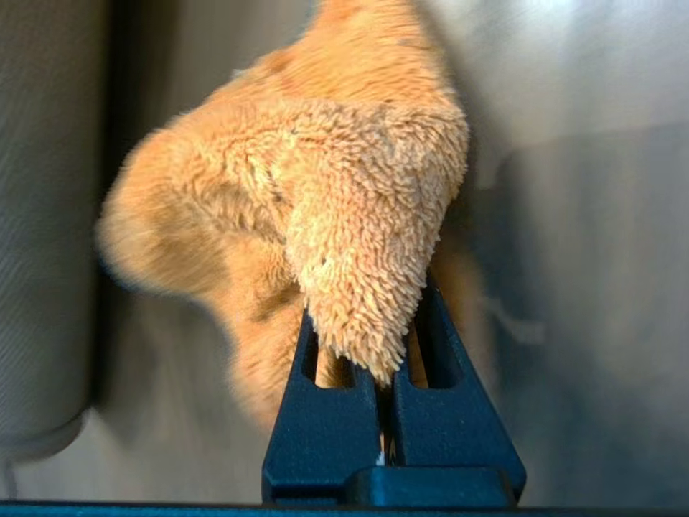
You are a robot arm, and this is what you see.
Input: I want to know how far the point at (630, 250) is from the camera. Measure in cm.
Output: approx. 12 centimetres
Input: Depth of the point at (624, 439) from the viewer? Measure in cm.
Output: approx. 14 centimetres
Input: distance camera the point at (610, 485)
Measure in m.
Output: approx. 0.14 metres
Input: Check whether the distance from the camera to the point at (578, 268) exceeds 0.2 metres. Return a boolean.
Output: false
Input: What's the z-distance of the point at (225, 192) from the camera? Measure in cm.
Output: approx. 13 centimetres
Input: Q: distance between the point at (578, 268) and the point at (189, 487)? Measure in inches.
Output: approx. 10 inches
